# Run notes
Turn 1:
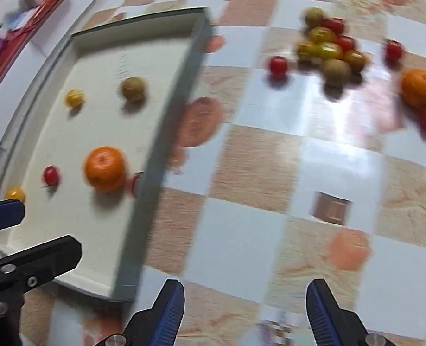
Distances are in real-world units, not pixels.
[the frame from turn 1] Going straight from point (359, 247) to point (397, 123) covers 11.4 cm.
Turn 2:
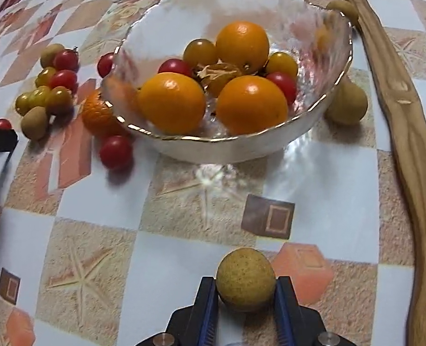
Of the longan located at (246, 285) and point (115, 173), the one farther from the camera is point (115, 173).
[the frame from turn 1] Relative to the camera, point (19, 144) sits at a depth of 29.7 cm.
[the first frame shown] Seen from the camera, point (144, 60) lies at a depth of 31.1 cm.
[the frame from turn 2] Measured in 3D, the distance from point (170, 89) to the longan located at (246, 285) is 10.2 cm.
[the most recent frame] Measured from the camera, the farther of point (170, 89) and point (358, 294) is point (170, 89).
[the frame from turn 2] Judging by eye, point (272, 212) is 14.2 cm from the camera.
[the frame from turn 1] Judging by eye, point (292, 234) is 19.6 cm from the camera.
